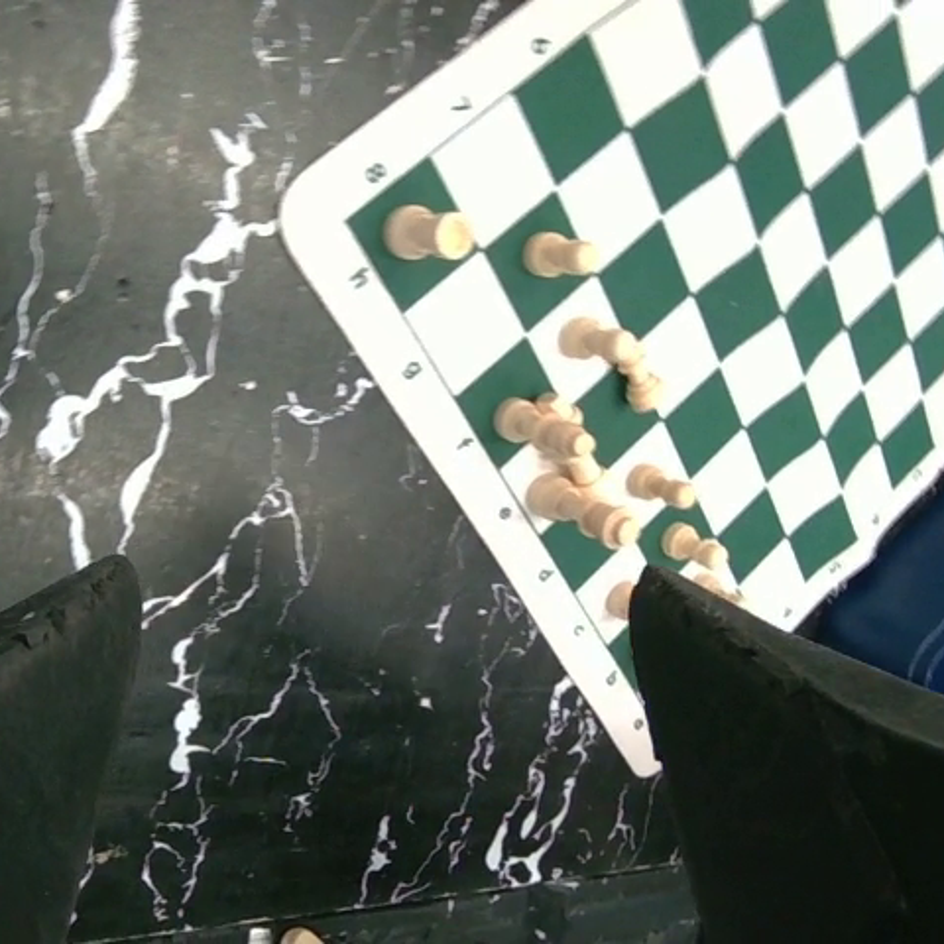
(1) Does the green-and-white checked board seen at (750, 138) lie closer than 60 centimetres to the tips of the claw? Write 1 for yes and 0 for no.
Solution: 1
